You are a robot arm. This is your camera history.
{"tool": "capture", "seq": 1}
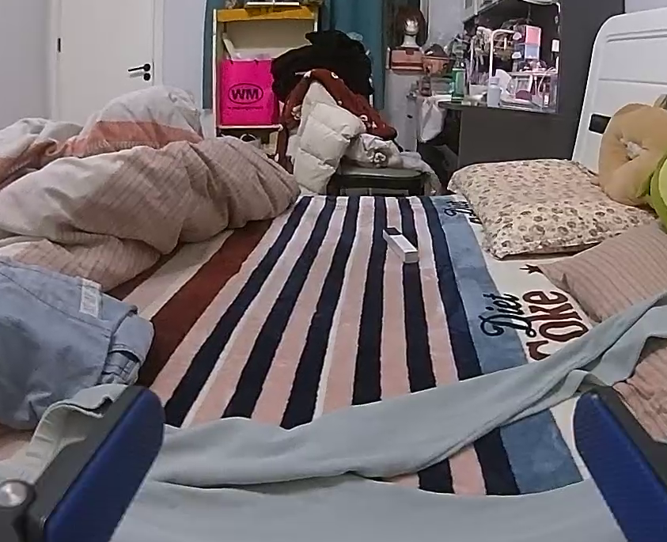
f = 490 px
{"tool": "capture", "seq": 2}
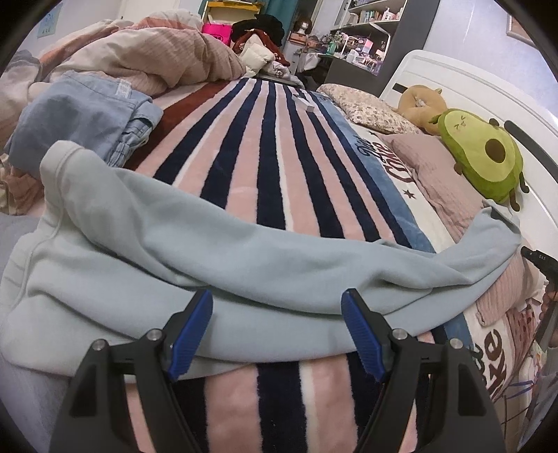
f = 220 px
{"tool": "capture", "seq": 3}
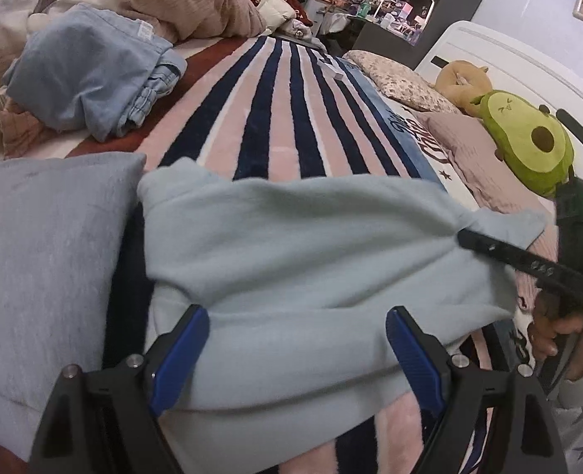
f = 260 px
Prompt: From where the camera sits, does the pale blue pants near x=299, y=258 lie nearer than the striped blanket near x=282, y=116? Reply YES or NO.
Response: YES

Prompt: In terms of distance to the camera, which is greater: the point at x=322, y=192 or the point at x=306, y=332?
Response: point at x=322, y=192

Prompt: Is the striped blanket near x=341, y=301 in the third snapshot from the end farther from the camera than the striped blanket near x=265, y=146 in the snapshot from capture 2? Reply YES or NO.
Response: YES

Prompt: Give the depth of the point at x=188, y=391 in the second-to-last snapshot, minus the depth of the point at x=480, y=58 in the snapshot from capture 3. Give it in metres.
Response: -0.614

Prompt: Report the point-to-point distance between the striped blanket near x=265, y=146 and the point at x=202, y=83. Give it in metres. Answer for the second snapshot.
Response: 0.562

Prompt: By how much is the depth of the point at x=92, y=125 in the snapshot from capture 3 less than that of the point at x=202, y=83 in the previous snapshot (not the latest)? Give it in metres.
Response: 0.449

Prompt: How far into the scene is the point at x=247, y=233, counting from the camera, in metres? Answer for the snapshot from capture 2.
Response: 0.164

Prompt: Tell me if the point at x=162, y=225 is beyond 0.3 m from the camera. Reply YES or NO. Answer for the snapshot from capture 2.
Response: NO

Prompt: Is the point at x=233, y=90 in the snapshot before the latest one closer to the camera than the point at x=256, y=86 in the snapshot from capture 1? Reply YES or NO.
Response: YES

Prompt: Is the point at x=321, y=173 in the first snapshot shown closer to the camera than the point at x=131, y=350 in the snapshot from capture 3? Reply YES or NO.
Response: NO

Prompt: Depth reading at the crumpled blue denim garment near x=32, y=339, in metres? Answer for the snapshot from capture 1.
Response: 0.441

